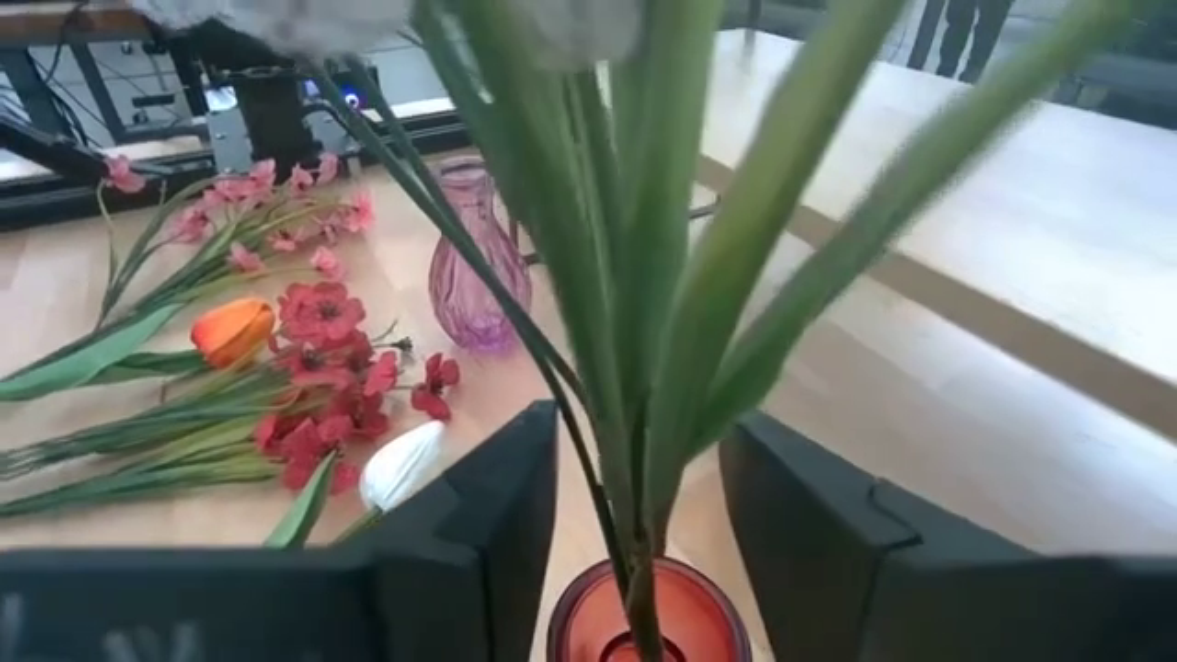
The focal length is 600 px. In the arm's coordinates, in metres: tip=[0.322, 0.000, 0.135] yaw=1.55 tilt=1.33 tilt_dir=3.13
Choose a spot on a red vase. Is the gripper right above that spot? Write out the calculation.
Red vase: at (705, 635)
Going straight down, the gripper lands at: (644, 428)
Offset right in the image ≈ 0.014 m
Offset up in the image ≈ -0.012 m
Image right, in the arm's axes = (cos(yaw), sin(yaw)) = (cos(1.55), sin(1.55)) = (0.021, 1.000)
Image up, in the arm's axes = (-sin(yaw), cos(yaw)) = (-1.000, 0.021)
Move = offset right * image right + offset up * image up = 0.014 * (0.021, 1.000) + (-0.012) * (-1.000, 0.021) = (0.012, 0.014) m
New position = tip + move = (0.322, 0.000) + (0.012, 0.014) = (0.334, 0.014) m
Length of the move = sqrt(0.012^2 + 0.014^2) = 0.018 m
Lined up (within 0.02 m)? 0.018 < 0.02, so yes
